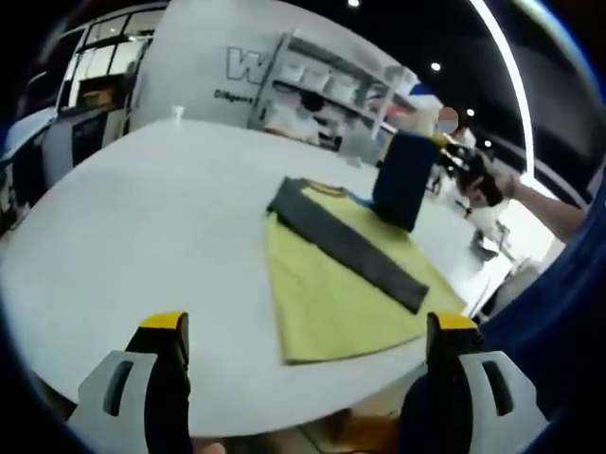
Q: Find out if the spot at pixel (x=329, y=207) is farther than 24 cm from the camera
True or false?
A: true
Q: what is distance of the spot at pixel (x=284, y=198) to the camera
Use cm. Reply in plain English.
A: Approximately 38.2 cm.
Q: Estimate how far from the lens the spot at pixel (x=330, y=188) is. Use cm. Reply in plain English.
A: Roughly 55.1 cm.
Q: what is distance of the spot at pixel (x=138, y=200) to the camera
Use cm. Reply in plain English.
A: I'd say 23.0 cm.
Q: Find the distance between the spot at pixel (x=205, y=74) and the camera. Use cm. Reply in plain English.
A: It's 174.8 cm away.
